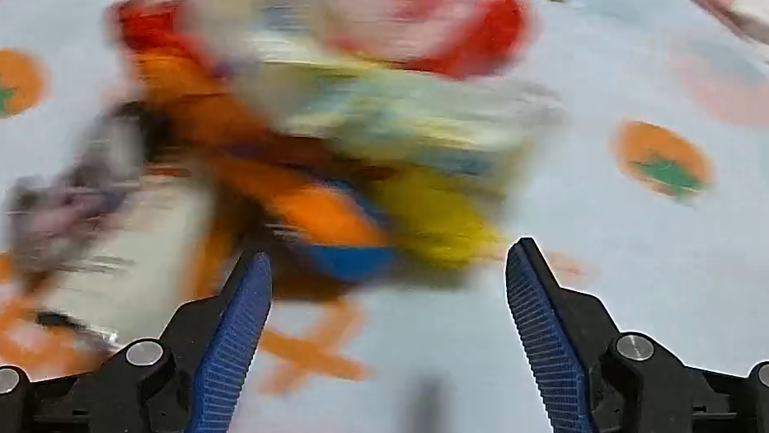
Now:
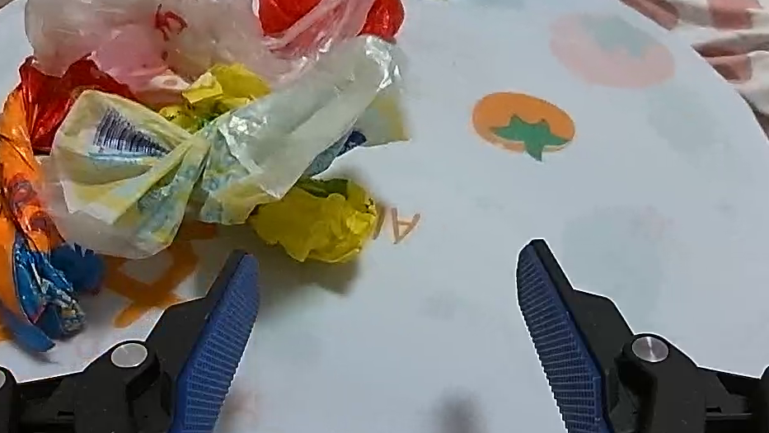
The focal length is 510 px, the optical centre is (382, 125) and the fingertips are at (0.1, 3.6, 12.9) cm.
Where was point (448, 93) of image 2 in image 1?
[582, 112]
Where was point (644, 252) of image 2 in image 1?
[767, 306]
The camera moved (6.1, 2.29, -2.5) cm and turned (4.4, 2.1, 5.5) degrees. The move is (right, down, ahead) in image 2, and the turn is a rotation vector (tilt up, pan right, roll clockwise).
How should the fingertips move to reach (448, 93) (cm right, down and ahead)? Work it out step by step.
Match in image 1: (582, 112)
Lens distortion: too large to triangulate
Depth ≈ 27.7 cm
Right of the camera = (x - centre x) · depth / focal length = (448 - 382) · 27.7 / 510 = 3.6 cm
Down from the camera = (y - centre y) · depth / focal length = (93 - 125) · 27.7 / 510 = -1.7 cm
Offset = (right, down, depth) - fingertips = (3.6, -1.7, 27.7) - (0.1, 3.6, 12.9) = (3.5, -5.3, 14.8) cm
Between the fingers? no
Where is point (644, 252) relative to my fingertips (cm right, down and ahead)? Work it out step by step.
Match in image 1: (767, 306)
Lens distortion: too large to triangulate
Depth ≈ 18.8 cm
Right of the camera ≈ 11.0 cm
Down from the camera ≈ 5.3 cm
Offset = (right, down, depth) - fingertips = (11.0, 5.3, 18.8) - (0.1, 3.6, 12.9) = (10.9, 1.7, 5.9) cm
Between the fingers? no
